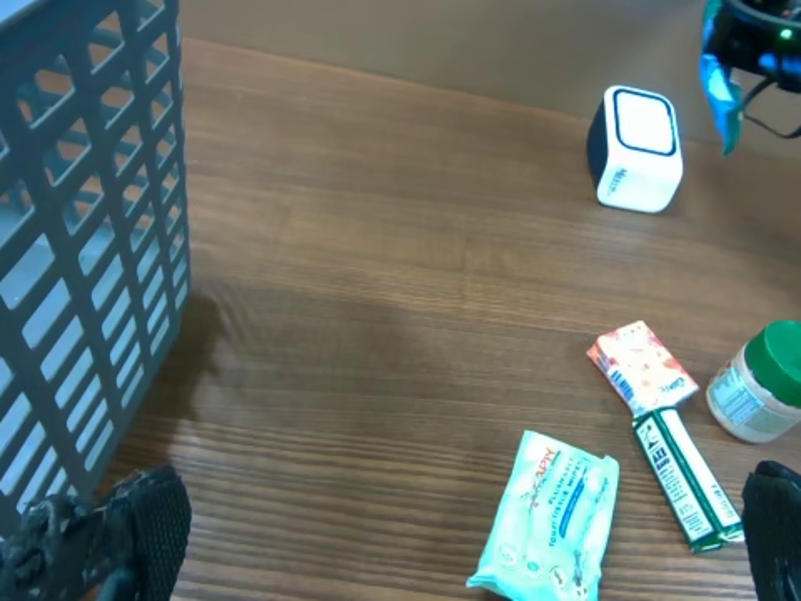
Q: With the green packet as the fixed target, is the jar moved down or up in the image?
A: Down.
Q: Is the green packet less than 20 mm in width?
A: No.
